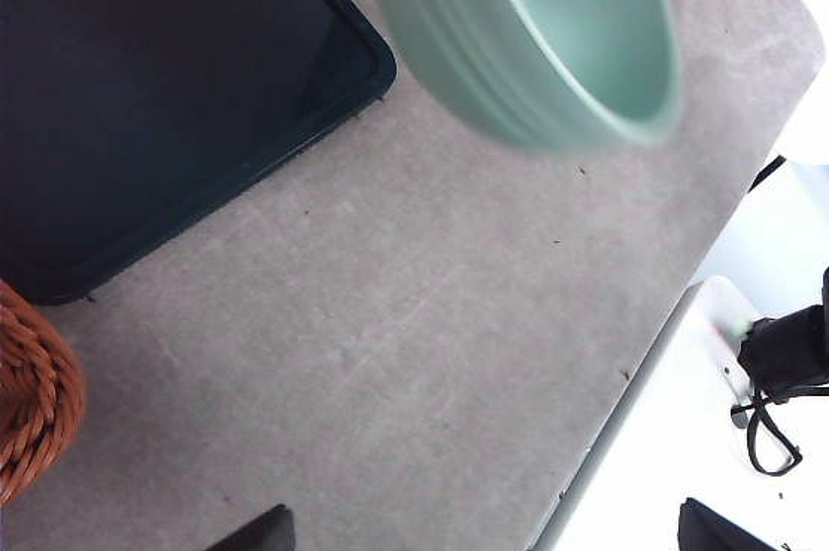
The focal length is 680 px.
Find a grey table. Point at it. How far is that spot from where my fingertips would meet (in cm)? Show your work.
Where the fingertips would meet: at (493, 520), depth ≈ 12.3 cm
Grey table: at (388, 387), depth ≈ 37.7 cm
Forward = object depth - fingertip depth = 37.7 - 12.3 = 25.4 cm
Right of the fingertips ≈ -5.7 cm
Down from the fingertips ≈ -1.3 cm
Straight-line distance = √(forward² + right² + down²) = √(25.4² + (-5.7)² + (-1.3)²) = 26.1 cm
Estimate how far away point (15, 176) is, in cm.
30.2
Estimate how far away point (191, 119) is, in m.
0.353
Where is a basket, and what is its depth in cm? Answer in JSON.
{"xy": [29, 393], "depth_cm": 24.3}
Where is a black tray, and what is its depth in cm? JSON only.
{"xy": [148, 133], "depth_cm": 33.9}
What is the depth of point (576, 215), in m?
0.496
